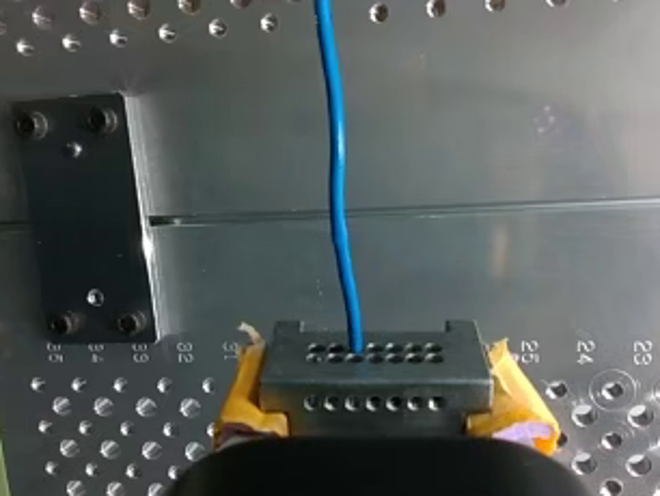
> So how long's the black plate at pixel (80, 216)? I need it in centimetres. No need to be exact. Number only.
10
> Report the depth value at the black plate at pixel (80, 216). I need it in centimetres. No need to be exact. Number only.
26
